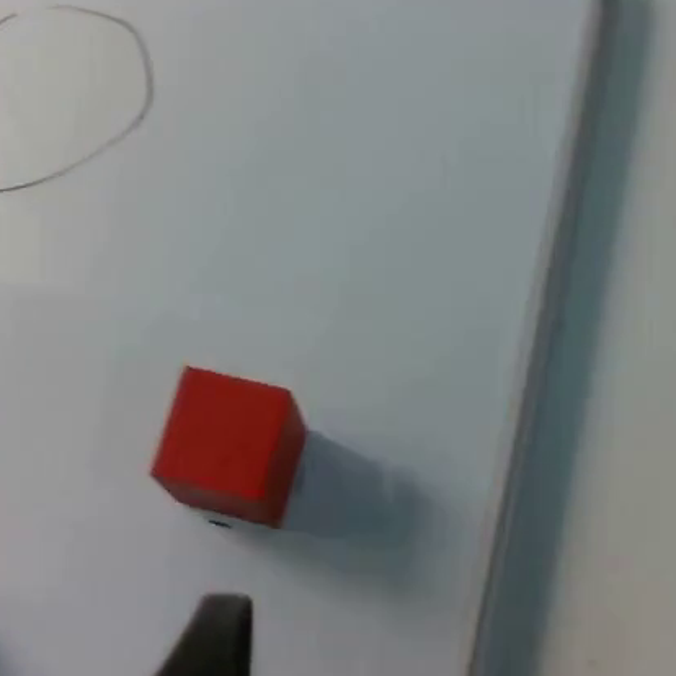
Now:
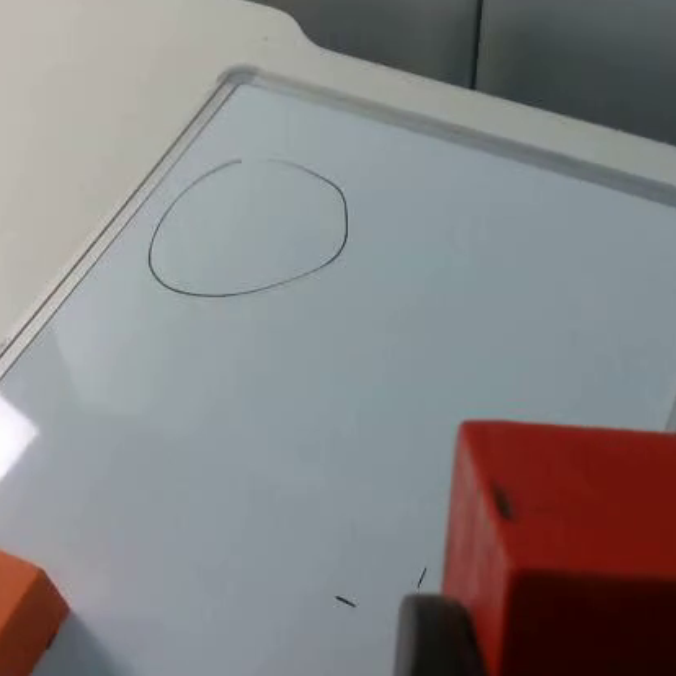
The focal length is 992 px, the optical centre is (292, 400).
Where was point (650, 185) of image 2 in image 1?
out of view
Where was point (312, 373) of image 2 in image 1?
[141, 262]
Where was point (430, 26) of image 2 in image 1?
out of view
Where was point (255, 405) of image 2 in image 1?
[84, 314]
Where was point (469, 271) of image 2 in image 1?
[297, 100]
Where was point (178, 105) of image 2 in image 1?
out of view
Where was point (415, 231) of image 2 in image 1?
[229, 61]
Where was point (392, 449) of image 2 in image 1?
[242, 334]
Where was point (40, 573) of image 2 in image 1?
out of view
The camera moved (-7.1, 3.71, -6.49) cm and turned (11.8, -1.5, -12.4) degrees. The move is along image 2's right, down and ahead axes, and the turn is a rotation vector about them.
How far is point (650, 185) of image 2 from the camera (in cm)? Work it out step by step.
Same point in image 1: out of view, so can't triangulate
Estimated depth: about 65.8 cm
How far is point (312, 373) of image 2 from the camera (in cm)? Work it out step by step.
Same point in image 1: (141, 262)
Lens distortion: small
Without the rotation = (141, 262) rotated by (-11.8, 1.5, 12.4) degrees = (180, 440)
Parallax in x = 180 - 312 = -132 px
Pixels from centre = 180 - 292 = -112 px
Depth = (focal length * move right - pixels from centre * move ahead) / parallax = (992 * (-7.1) - (-112) * (-6.49)) / (-132) = (-7043.2 - 726.88) / (-132) = -7770.08 / (-132) = 58.9 cm
